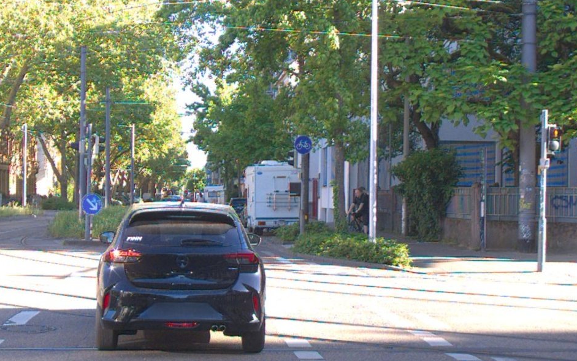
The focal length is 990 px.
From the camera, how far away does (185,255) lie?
8.96 m

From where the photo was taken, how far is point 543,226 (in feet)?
74.9

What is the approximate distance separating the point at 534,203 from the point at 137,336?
66.6ft

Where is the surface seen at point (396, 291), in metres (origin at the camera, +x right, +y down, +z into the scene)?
(1.74, 1.71, 16.22)

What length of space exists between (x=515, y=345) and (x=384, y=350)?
1498 millimetres

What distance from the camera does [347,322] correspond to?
12371 millimetres

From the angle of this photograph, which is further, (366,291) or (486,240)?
(486,240)

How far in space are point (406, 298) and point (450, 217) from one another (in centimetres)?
1780

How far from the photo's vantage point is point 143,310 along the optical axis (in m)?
8.79

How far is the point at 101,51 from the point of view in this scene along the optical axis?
189ft

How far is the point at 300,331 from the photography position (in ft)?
37.6

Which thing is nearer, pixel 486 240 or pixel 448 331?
pixel 448 331

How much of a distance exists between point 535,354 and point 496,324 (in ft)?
7.19

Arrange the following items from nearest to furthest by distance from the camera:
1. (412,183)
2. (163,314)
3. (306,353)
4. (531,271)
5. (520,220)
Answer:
(163,314) → (306,353) → (531,271) → (520,220) → (412,183)

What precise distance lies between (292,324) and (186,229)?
3.20 meters

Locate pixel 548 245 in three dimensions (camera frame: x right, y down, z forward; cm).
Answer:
(721, 173, 2815)

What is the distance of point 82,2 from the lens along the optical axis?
57.2 metres

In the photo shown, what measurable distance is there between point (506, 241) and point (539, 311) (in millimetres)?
15631

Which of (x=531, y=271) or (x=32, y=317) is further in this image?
(x=531, y=271)

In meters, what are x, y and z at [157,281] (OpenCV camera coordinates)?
(-1.19, 0.88, 8.96)

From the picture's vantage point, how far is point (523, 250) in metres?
26.5

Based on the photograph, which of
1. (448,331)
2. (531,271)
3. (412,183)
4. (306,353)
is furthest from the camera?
(412,183)

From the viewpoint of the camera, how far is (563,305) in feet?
48.0
